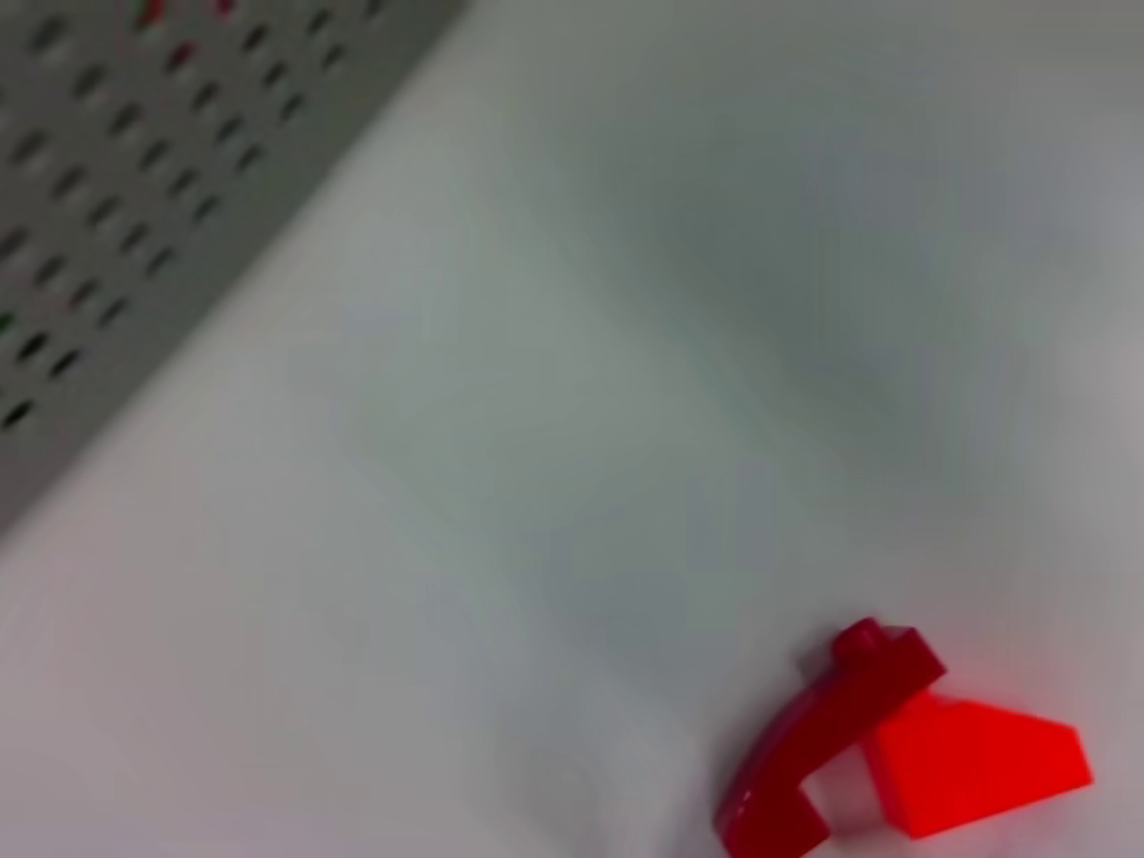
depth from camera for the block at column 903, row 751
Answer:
182 millimetres
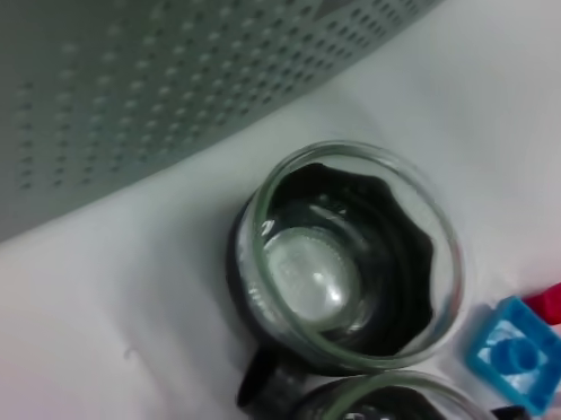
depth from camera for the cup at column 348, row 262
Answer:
268 millimetres
